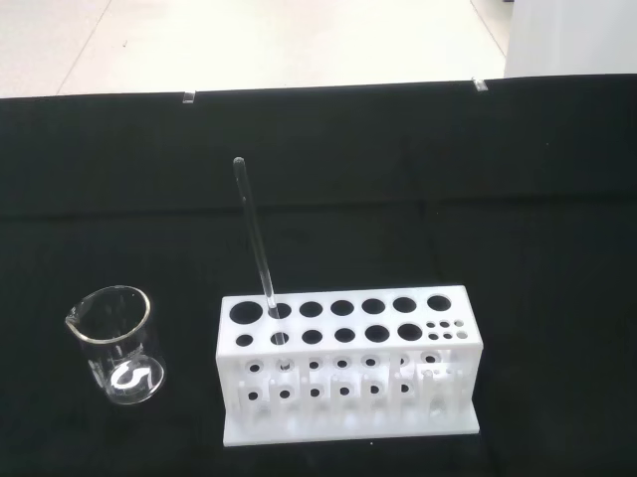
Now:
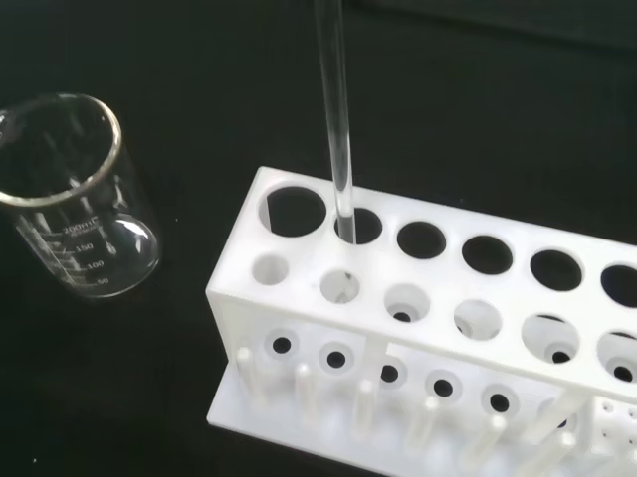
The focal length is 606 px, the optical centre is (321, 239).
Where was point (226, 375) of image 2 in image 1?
[227, 418]
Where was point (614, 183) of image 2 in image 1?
[404, 270]
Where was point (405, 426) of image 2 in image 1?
[330, 414]
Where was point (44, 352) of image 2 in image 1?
[116, 438]
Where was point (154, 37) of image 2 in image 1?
[122, 254]
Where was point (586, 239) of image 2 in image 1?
[384, 290]
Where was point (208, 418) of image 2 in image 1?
[224, 443]
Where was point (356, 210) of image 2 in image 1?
[277, 304]
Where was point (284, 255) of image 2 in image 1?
[248, 333]
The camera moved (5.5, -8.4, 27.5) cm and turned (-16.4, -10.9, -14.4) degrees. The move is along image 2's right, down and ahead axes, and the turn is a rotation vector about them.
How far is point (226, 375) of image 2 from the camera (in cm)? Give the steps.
Same point in image 1: (227, 418)
Lens distortion: small
Without the rotation = (227, 418) rotated by (16.4, 10.9, 14.4) degrees = (326, 226)
Parallax in y = 226 - 375 = -149 px
Pixels from centre = 226 - 239 = -13 px
Depth = (focal length * move down - pixels from centre * move ahead) / parallax = (606 * (-8.4) - (-13) * 27.5) / (-149) = (-5090.4 - (-357.5)) / (-149) = -4732.9 / (-149) = 31.8 cm
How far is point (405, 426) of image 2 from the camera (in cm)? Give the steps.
Same point in image 1: (330, 414)
Lens distortion: small
Without the rotation = (330, 414) rotated by (16.4, 10.9, 14.4) degrees = (422, 250)
Parallax in y = 250 - 426 = -176 px
Pixels from centre = 250 - 239 = 11 px
Depth = (focal length * move down - pixels from centre * move ahead) / parallax = (606 * (-8.4) - 11 * 27.5) / (-176) = (-5090.4 - 302.5) / (-176) = -5392.9 / (-176) = 30.6 cm
